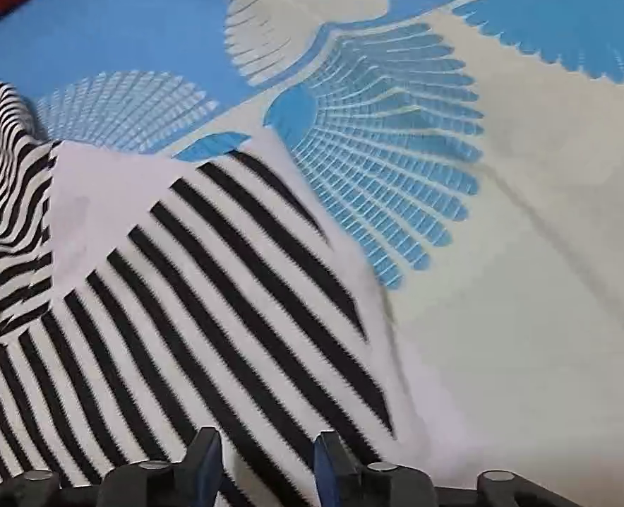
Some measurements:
| the spot at pixel (x=341, y=215) depth (from camera) | 0.254 meters |
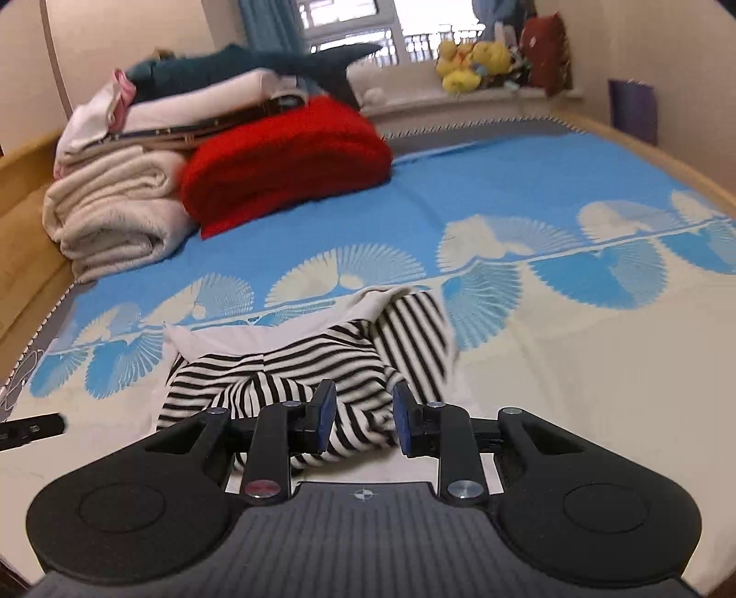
| the spot at pixel (x=472, y=140) depth (from camera) | 1.038 meters |
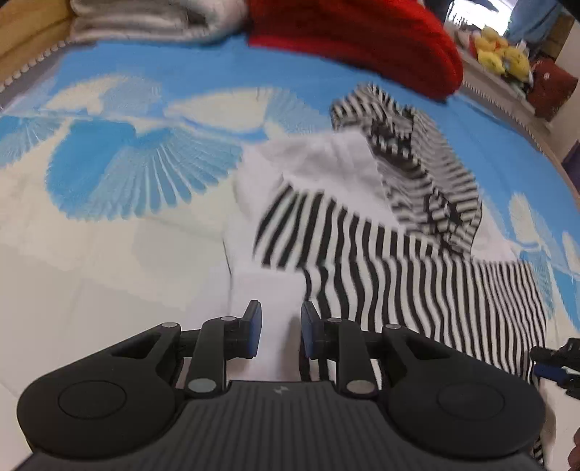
| the spot at pixel (x=295, y=167) depth (from camera) | 0.297 meters |
